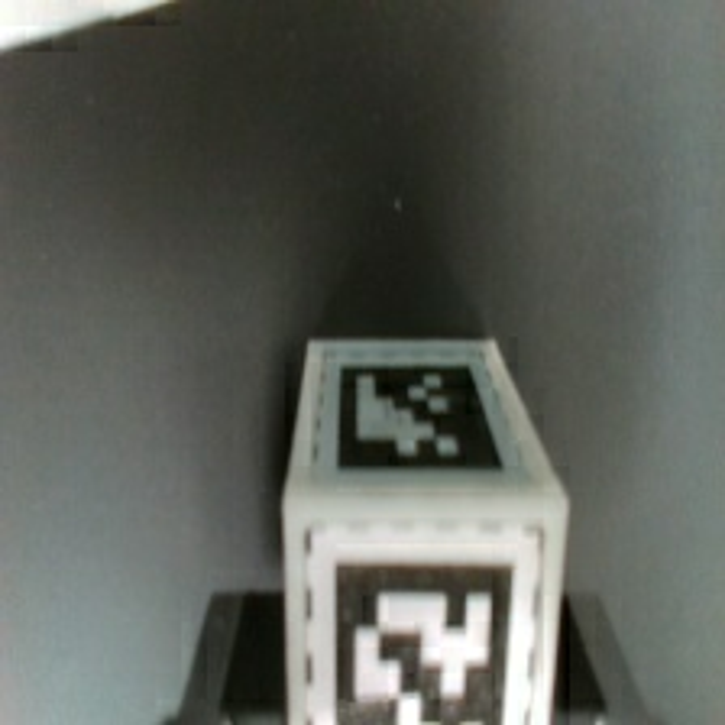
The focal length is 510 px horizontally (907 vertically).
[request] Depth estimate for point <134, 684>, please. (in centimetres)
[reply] 9.3 centimetres
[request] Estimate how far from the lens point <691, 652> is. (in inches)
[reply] 3.9 inches
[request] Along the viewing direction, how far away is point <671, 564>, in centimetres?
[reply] 9.6 centimetres
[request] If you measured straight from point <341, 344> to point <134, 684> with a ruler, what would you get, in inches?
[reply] 2.1 inches
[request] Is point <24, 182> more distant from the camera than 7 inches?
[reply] No
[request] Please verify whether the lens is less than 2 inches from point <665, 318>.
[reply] No
